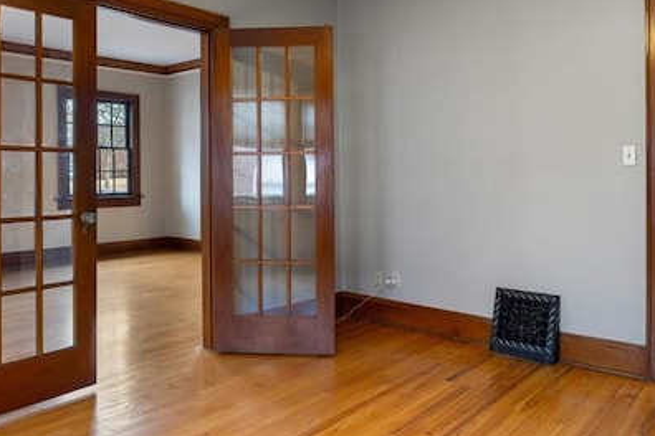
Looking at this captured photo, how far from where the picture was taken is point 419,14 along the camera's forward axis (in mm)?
3945

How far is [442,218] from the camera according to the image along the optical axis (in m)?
3.96

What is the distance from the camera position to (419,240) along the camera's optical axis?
162 inches

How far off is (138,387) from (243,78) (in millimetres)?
1931

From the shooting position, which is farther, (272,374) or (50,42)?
(272,374)

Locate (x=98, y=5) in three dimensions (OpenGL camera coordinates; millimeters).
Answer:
(-1247, 1164, -3006)

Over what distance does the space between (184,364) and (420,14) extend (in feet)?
9.41

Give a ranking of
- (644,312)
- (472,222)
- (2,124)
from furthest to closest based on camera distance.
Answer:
(472,222) → (644,312) → (2,124)

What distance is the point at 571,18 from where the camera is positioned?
3.25m

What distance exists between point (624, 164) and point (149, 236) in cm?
700

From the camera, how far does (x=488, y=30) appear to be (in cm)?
360

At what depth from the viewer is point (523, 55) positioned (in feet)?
11.3

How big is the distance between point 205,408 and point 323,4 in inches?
120

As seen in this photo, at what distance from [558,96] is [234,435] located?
8.62ft

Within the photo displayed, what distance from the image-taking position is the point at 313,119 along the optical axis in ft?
11.7

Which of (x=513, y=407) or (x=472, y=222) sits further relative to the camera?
(x=472, y=222)

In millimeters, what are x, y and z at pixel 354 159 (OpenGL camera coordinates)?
(224, 478, -4435)

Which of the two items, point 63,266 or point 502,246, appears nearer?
point 63,266

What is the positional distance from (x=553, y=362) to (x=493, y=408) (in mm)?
826

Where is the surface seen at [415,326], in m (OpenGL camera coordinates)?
(0.66, -0.79, -4.14)

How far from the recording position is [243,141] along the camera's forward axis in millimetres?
3587

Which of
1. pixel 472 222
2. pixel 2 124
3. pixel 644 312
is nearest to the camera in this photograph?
pixel 2 124

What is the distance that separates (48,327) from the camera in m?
2.91
